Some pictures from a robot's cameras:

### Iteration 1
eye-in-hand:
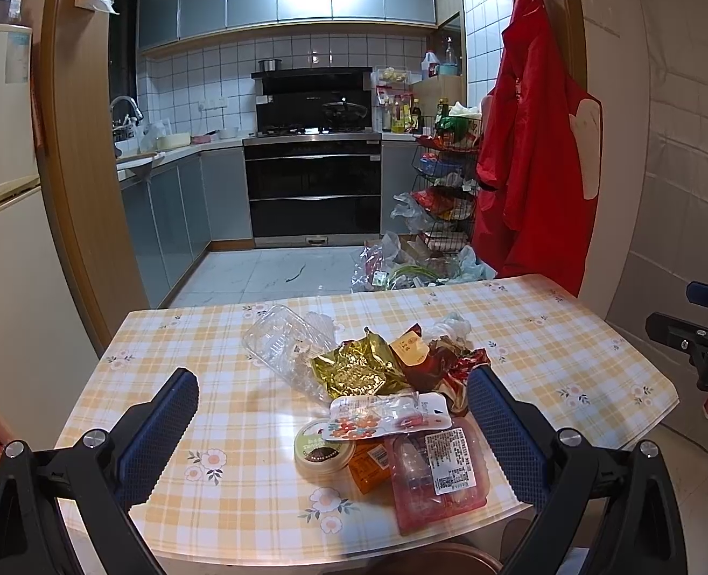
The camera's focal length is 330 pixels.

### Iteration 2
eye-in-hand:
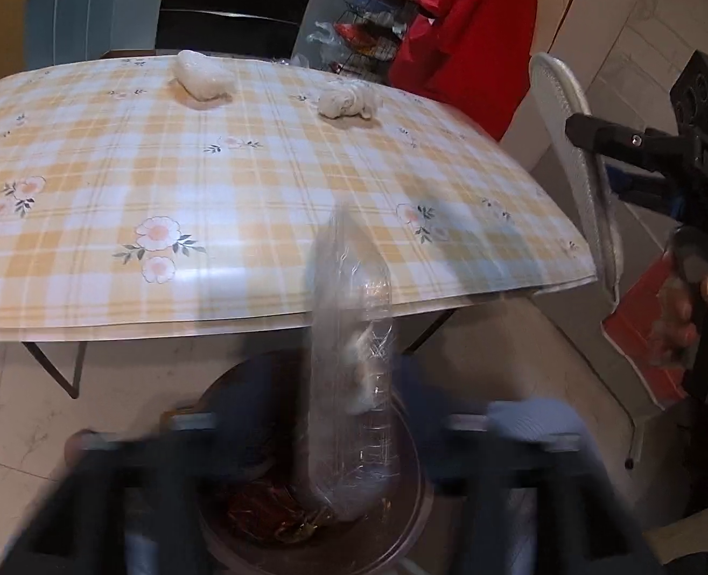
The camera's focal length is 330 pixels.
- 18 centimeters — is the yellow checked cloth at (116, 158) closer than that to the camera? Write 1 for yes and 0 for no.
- 0
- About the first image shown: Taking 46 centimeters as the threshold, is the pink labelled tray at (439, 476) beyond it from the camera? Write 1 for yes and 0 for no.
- 0
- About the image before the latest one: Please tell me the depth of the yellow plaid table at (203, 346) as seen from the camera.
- 62.7 centimeters.
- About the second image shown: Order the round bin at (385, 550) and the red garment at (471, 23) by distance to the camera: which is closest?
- The round bin.
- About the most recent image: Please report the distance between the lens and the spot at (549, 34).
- 55.4 centimeters.
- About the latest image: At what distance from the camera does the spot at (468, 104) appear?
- 77.7 centimeters.
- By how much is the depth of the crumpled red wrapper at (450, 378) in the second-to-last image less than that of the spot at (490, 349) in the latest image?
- 51.7 centimeters.
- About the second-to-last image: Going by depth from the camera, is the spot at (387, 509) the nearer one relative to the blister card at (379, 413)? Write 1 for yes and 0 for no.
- 1
